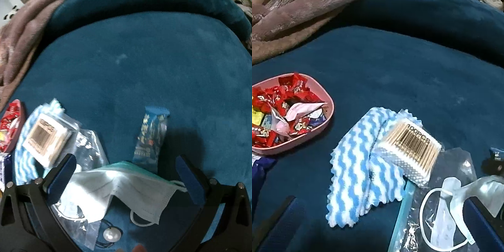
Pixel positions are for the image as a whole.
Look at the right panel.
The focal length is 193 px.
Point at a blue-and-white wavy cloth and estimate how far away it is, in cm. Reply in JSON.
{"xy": [354, 179], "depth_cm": 18.6}
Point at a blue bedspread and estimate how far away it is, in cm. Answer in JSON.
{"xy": [448, 76], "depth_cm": 41.6}
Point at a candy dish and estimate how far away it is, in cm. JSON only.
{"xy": [282, 113], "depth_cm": 23.1}
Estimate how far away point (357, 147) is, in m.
0.208
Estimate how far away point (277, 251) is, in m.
0.071
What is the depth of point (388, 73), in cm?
36.5
